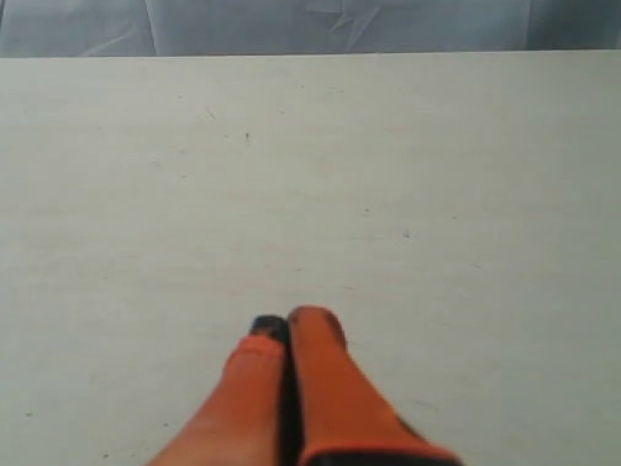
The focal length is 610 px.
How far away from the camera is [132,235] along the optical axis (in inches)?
16.38

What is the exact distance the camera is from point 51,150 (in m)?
0.504

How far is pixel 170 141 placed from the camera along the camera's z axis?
51.1cm

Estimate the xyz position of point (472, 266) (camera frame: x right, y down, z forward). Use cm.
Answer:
(10.1, 2.0, 38.8)

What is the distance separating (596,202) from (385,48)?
39.6 centimetres

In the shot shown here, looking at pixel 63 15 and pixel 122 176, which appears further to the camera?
pixel 63 15

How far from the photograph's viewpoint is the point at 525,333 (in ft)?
1.137

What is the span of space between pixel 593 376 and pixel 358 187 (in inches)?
7.89

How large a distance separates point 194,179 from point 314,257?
13.0 cm

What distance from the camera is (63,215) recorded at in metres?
0.434

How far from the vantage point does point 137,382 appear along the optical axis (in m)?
0.323

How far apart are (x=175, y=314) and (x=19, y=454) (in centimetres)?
10.6

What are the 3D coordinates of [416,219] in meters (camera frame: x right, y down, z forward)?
(0.073, -0.010, 0.425)

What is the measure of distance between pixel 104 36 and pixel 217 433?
0.783 meters

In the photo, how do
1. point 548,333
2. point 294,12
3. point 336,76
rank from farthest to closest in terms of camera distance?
point 294,12 > point 336,76 > point 548,333

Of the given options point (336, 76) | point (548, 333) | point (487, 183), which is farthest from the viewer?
point (336, 76)

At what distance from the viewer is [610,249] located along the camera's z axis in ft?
1.309

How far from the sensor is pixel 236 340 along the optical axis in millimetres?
344

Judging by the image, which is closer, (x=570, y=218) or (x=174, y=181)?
(x=570, y=218)

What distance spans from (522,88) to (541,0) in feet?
0.681

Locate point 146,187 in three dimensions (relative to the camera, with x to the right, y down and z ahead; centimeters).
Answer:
(-12.6, -3.5, 46.1)

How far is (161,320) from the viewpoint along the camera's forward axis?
35.6cm

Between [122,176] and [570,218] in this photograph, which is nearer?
[570,218]
